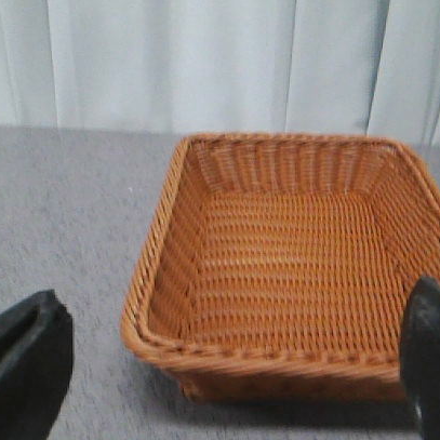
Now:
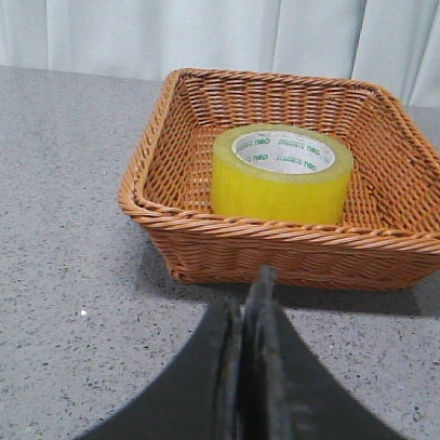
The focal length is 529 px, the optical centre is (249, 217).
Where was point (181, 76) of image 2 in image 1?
[190, 143]
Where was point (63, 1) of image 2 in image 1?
[69, 60]
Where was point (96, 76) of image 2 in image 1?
[106, 131]
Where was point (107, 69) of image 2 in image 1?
[117, 124]
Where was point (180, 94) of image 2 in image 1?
[190, 164]
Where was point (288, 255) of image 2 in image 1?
[307, 382]
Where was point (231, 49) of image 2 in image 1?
[243, 97]
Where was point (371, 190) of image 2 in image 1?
[396, 266]
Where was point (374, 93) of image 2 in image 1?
[395, 150]
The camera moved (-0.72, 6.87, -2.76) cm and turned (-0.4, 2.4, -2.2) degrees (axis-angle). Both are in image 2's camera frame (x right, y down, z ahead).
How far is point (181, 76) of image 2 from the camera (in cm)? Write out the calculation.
Match in image 1: (190, 143)
Lens distortion: small
With the camera's turn undone = (190, 143) rotated by (0.4, -2.4, 2.2) degrees = (170, 136)
Parallax in y = 136 - 76 = 60 px
Pixels from centre = 136 - 217 = -81 px
Depth = (focal length × move down - pixels from centre × move ahead) / parallax = (529 × 6.87 - (-81) × (-2.76)) / 60 = (3634.23 - 223.56) / 60 = 3410.67 / 60 = 56.8 cm
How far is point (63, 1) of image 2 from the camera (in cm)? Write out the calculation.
Match in image 1: (69, 60)
Lens distortion: small
With the camera's turn undone = (69, 60) rotated by (0.4, -2.4, 2.2) degrees = (50, 46)
Parallax in y = 46 - 1 = 45 px
Pixels from centre = 46 - 217 = -171 px
Depth = (focal length × move down - pixels from centre × move ahead) / parallax = (529 × 6.87 - (-171) × (-2.76)) / 45 = (3634.23 - 471.96) / 45 = 3162.27 / 45 = 70.3 cm
